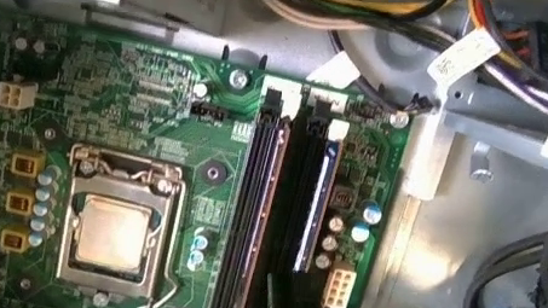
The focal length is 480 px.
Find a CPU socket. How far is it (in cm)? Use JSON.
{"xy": [122, 219], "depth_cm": 21.5}
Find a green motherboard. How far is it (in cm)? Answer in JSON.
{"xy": [90, 176], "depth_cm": 21.3}
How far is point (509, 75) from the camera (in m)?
0.191
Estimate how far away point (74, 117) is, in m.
0.212
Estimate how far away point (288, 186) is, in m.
0.198
